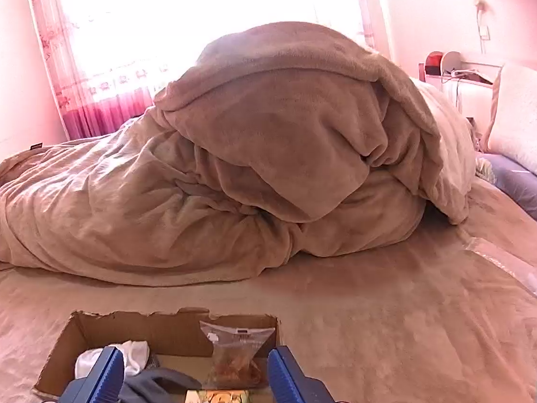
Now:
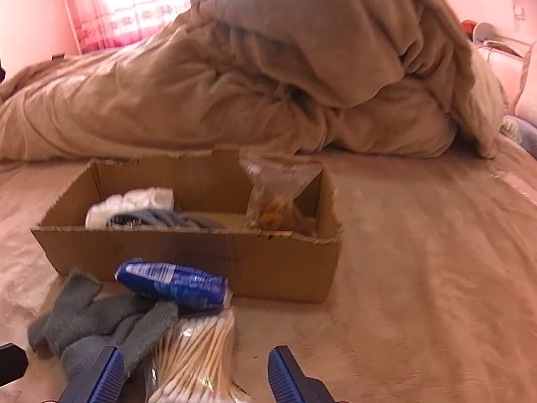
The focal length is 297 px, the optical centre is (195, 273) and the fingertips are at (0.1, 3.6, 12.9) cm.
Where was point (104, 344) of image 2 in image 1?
out of view
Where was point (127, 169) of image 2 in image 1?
[105, 320]
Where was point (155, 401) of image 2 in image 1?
out of view
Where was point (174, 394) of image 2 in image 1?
out of view
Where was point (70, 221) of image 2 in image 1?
[61, 373]
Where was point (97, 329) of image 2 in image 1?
out of view
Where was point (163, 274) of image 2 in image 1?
out of view
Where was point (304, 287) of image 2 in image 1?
out of view
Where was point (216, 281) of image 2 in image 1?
out of view
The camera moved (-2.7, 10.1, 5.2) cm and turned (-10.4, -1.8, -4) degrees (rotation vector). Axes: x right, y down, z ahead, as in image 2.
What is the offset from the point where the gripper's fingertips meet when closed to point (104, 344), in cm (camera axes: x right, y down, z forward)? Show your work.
Same point in image 1: out of view, so can't triangulate
Estimated depth ~ 19.2 cm
Right of the camera ~ -6.2 cm
Down from the camera ~ 4.8 cm
From the fingertips = (right, down, depth) - fingertips = (-6.2, 4.8, 19.2) - (0.1, 3.6, 12.9) = (-6.3, 1.2, 6.3) cm
Between the fingers? no
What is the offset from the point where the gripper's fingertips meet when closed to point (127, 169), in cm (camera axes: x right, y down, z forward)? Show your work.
Same point in image 1: (105, 320)
Lens distortion: too large to triangulate
Estimated depth ~ 30.5 cm
Right of the camera ~ -7.4 cm
Down from the camera ~ -11.4 cm
From the fingertips = (right, down, depth) - fingertips = (-7.4, -11.4, 30.5) - (0.1, 3.6, 12.9) = (-7.5, -15.0, 17.6) cm
Between the fingers? no
